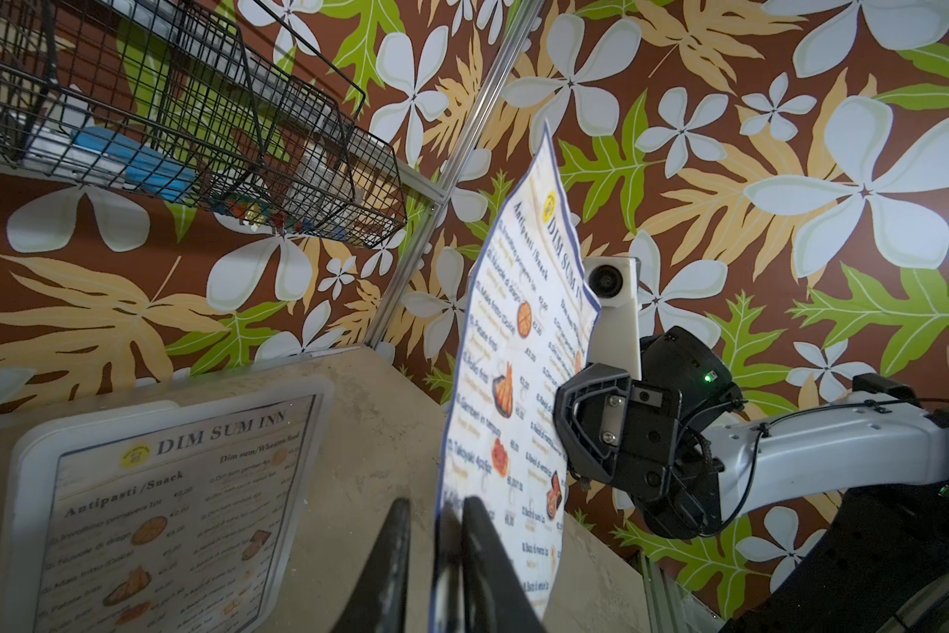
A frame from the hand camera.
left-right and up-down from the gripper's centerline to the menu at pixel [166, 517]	Left by 15.6 cm, down by 10.0 cm.
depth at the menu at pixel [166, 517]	20.1 cm.
